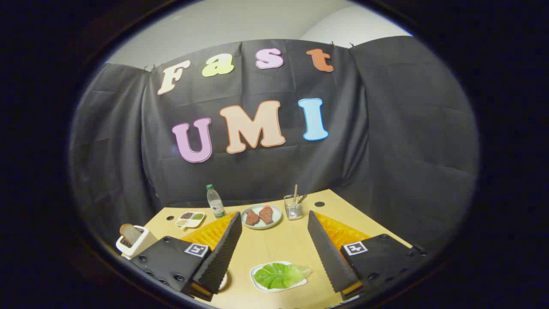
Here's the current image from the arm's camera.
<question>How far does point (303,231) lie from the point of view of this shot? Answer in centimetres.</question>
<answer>52.9 centimetres</answer>
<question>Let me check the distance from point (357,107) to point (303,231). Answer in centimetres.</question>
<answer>97.3 centimetres</answer>
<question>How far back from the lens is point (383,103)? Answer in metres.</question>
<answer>0.666 metres</answer>
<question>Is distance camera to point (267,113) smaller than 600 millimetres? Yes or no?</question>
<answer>no</answer>
